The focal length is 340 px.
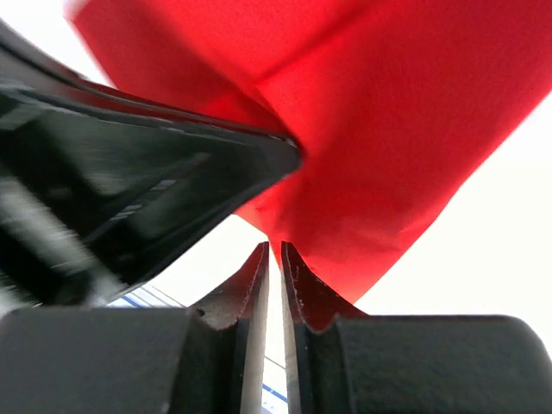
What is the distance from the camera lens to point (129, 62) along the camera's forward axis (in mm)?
147

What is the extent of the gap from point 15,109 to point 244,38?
7.4 centimetres

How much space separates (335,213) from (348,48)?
2.65 inches

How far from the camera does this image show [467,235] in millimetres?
128

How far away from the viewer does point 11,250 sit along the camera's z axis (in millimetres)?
92

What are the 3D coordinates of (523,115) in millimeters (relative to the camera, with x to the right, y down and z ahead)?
(71, -28, 96)

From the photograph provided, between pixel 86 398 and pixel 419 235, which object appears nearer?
pixel 86 398

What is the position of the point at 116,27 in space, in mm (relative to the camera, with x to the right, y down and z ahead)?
(-66, -76, 137)

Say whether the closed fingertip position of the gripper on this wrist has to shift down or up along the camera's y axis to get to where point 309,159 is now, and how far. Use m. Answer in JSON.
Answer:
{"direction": "up", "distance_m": 0.039}

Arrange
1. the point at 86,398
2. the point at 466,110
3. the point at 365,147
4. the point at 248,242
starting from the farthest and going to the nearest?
the point at 248,242 → the point at 365,147 → the point at 466,110 → the point at 86,398

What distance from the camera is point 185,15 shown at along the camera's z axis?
0.401ft

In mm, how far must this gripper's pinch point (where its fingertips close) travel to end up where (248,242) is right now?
51

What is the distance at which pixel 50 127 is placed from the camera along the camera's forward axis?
0.305ft

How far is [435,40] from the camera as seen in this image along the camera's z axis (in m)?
0.095

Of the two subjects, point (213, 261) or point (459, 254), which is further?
point (213, 261)

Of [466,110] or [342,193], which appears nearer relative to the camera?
[466,110]

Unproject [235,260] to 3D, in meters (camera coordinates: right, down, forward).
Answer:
(-0.027, 0.032, 0.218)

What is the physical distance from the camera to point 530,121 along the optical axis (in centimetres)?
9.6

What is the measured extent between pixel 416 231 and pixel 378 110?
2.13 inches

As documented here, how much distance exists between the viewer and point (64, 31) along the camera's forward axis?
0.155 metres

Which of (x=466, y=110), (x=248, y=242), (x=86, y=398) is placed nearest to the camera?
(x=86, y=398)

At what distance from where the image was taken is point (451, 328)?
3.2 centimetres

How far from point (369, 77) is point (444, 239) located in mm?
71

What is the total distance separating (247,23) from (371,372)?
11.8 centimetres

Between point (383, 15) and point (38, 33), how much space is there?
0.541 ft

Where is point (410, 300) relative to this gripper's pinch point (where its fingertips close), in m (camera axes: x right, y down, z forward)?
(0.068, 0.026, 0.016)

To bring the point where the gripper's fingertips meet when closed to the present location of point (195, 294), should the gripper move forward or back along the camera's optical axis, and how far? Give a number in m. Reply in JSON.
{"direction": "forward", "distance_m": 0.132}
